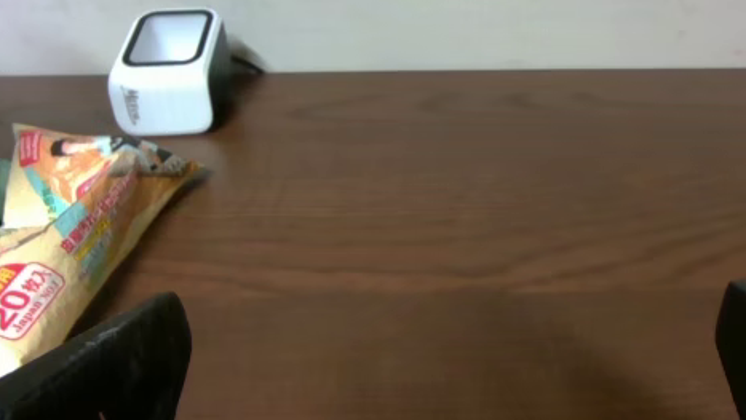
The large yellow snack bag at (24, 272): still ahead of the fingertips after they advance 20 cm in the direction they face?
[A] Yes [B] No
[B]
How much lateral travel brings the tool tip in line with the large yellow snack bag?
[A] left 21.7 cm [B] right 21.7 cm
[A]
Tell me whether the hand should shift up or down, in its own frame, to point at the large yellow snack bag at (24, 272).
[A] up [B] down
[B]
